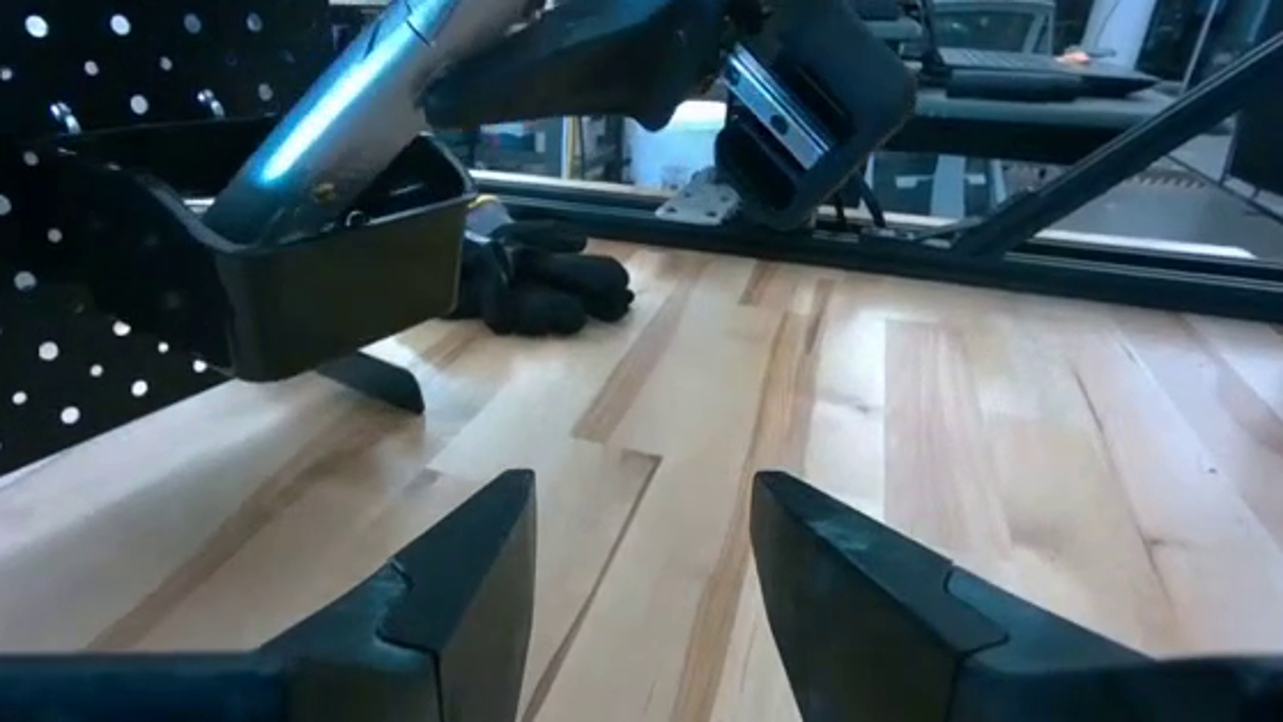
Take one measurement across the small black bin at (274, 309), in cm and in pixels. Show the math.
Physical span ~ 13.0 cm
Edges: (69, 259), (460, 241)
Apparent span = sqrt((460 - 69)**2 + (259 - 241)**2) = 391 px
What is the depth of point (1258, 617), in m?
0.234
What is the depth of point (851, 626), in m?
0.076
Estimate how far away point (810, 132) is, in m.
0.206
